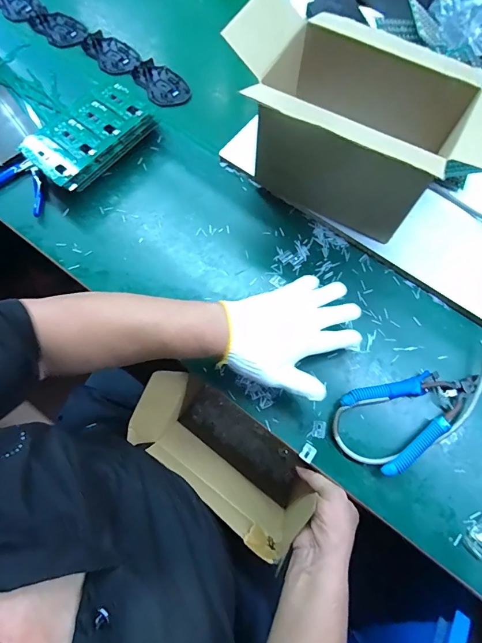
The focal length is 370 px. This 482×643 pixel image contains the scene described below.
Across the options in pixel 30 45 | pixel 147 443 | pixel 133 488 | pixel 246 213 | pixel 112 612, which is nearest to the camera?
pixel 112 612

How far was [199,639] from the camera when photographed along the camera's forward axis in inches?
10.75

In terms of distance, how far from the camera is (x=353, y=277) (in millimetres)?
543

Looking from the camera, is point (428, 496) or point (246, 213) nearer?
point (428, 496)

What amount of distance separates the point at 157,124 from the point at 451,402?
1.987 feet

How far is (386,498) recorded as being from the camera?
0.450 metres

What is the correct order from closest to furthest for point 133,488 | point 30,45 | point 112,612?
point 112,612 < point 133,488 < point 30,45

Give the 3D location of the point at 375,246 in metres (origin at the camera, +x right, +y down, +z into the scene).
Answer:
(0.200, -0.112, 0.553)

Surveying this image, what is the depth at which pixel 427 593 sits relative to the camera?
57.4cm

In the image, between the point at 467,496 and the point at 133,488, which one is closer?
the point at 133,488

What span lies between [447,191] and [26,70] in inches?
29.71

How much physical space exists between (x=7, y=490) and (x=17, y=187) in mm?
516

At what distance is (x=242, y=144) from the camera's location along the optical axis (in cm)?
61.1

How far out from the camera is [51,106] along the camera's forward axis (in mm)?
654

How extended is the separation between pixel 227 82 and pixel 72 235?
30.62 inches

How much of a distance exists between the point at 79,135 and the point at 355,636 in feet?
2.973

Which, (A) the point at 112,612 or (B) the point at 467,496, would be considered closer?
(A) the point at 112,612

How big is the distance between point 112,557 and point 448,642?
1.495 ft

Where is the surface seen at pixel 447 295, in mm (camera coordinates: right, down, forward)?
(297, -38, 531)

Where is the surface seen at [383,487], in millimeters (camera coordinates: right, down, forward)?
(175, 203, 453)

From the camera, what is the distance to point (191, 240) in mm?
565

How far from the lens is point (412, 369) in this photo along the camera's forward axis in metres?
0.499

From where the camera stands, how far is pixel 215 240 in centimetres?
56.6
